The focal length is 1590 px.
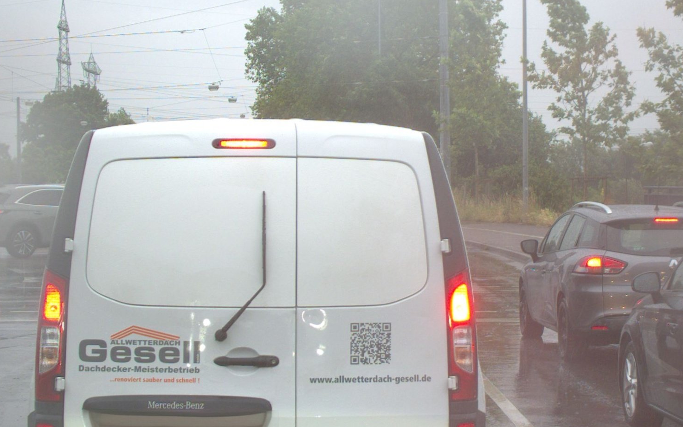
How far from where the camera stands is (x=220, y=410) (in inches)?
227

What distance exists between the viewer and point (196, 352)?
577cm

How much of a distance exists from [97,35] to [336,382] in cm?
153

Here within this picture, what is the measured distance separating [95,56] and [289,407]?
1443 millimetres

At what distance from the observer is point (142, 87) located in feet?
19.0

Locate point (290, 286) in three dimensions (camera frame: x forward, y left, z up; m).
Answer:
(5.75, 0.19, -0.26)

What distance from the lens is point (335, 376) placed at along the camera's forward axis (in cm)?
576

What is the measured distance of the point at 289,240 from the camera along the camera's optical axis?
19.0 ft

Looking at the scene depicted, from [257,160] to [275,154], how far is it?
1.56 feet

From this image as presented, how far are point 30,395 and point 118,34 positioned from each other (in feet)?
4.35

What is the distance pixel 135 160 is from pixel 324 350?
0.98 metres

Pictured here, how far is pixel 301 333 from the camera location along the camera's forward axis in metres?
5.78

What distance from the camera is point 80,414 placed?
578cm

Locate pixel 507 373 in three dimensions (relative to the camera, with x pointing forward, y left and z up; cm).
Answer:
(586, -61, -59)

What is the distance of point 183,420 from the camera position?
226 inches

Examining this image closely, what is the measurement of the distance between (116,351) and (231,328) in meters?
0.43

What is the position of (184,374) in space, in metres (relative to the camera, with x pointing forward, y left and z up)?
(5.75, 0.57, -0.58)

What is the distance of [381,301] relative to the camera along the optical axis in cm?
578
